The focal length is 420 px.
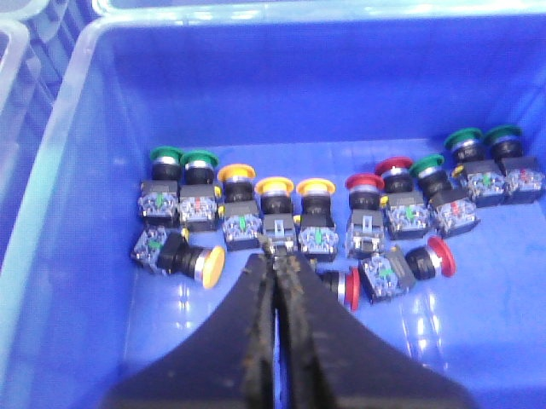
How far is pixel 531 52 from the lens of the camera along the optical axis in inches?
14.66

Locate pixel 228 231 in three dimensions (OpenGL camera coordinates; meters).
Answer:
(-0.042, -0.042, -0.381)

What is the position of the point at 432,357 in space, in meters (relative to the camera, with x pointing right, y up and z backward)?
(0.130, -0.142, -0.348)

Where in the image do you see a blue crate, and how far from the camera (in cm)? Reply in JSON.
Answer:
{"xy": [78, 256], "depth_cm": 27.8}

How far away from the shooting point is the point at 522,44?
36.5 centimetres

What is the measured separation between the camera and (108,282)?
324 millimetres

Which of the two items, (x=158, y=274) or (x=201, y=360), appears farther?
(x=158, y=274)

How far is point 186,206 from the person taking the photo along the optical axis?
391 mm

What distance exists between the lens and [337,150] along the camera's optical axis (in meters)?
0.46

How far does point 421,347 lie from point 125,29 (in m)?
0.35

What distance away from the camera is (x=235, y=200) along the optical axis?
1.301 feet

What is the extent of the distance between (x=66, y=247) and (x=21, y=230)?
1.31 inches

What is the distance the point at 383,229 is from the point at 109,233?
244mm

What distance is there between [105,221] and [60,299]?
8.0 cm

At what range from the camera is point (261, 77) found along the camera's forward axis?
37.8cm

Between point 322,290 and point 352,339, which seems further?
point 322,290

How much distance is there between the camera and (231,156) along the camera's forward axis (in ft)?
1.49

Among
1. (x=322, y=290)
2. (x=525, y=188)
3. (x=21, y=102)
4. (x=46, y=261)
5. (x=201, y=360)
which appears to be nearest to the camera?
(x=201, y=360)
